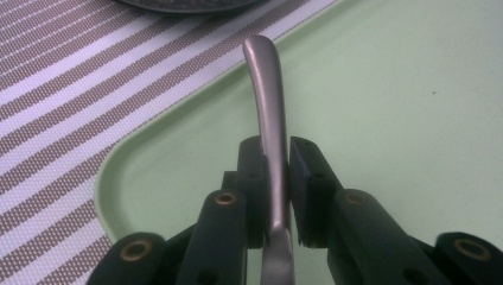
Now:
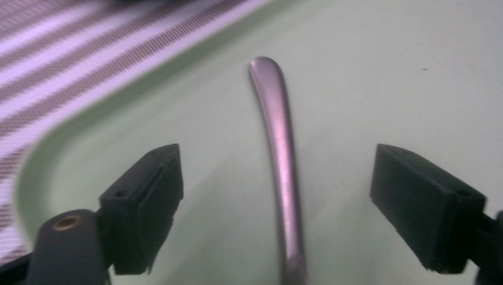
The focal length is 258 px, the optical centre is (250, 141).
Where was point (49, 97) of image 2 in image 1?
[109, 113]
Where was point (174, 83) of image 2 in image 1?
[217, 103]
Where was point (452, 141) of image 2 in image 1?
[453, 158]
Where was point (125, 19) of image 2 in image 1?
[169, 40]
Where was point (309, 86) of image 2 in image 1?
[332, 107]
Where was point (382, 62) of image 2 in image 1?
[396, 85]
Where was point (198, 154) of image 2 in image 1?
hidden
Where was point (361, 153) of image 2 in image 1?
[375, 167]
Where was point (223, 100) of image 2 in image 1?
hidden
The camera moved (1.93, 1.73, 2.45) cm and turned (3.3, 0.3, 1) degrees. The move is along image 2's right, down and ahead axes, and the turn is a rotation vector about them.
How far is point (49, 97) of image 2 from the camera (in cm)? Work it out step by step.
Match in image 1: (109, 113)
Lens distortion: small
With the camera's turn undone = (109, 113) rotated by (-3.3, -0.3, -1) degrees = (108, 130)
Disparity in x = 108 − 49 = 59 px
Pixels from centre = 108 − 250 = -142 px
Depth = (focal length × move right − pixels from centre × move ahead) / disparity = (258 × 1.93 − (-142) × 2.45) / 59 = (497.94 − (-347.9)) / 59 = 845.84 / 59 = 14.3 cm
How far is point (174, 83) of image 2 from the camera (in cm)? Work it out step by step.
Match in image 1: (217, 103)
Lens distortion: small
With the camera's turn undone = (217, 103) rotated by (-3.3, -0.3, -1) degrees = (215, 119)
Disparity in x = 215 − 174 = 41 px
Pixels from centre = 215 − 250 = -35 px
Depth = (focal length × move right − pixels from centre × move ahead) / disparity = (258 × 1.93 − (-35) × 2.45) / 41 = (497.94 − (-85.75)) / 41 = 583.69 / 41 = 14.2 cm
